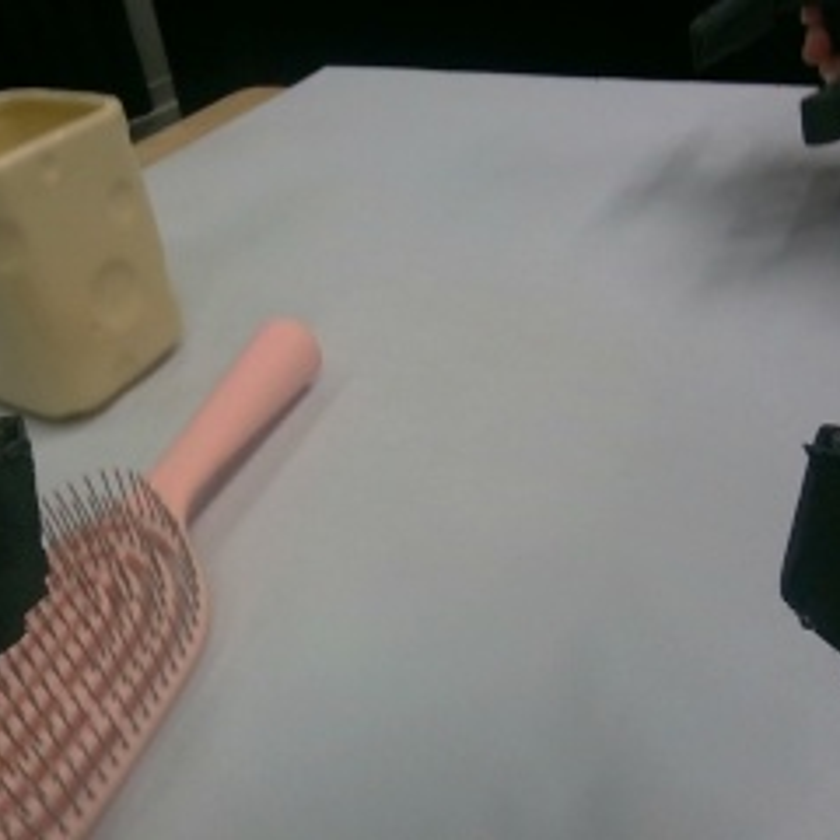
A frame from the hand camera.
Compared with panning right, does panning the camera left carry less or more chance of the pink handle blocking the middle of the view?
more
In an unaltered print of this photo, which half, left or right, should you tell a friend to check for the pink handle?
left
